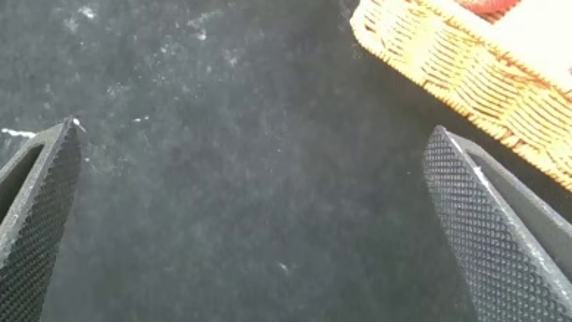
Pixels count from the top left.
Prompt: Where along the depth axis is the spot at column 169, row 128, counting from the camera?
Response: 302 millimetres.

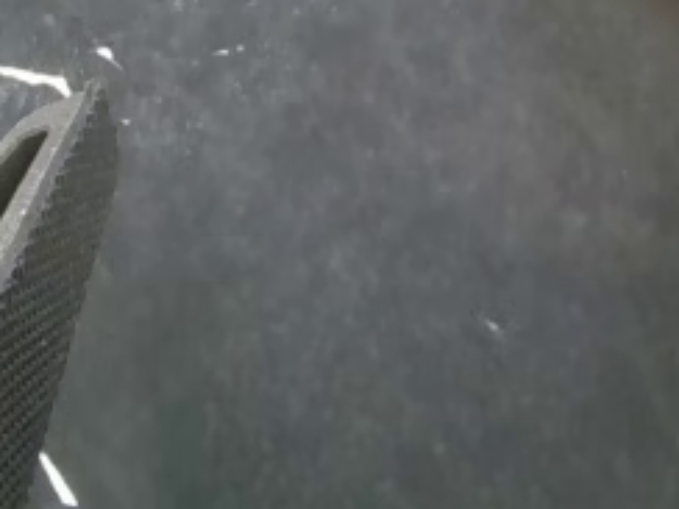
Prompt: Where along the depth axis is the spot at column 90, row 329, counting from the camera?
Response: 287 millimetres.

